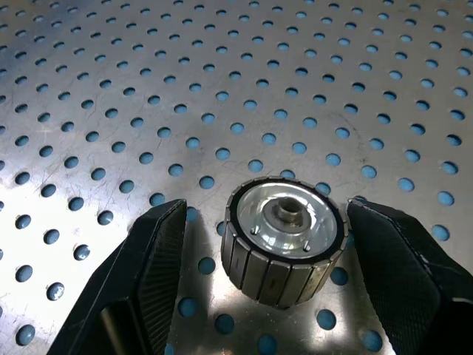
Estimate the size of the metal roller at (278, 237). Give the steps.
Physical span ≈ 4.3 cm
Edges: (249, 297), (306, 183)
Span in the image = √((306 - 249)² + (297 - 183)²) = 127 px
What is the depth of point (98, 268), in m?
0.068
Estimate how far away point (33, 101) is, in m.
0.149
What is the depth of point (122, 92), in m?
0.150
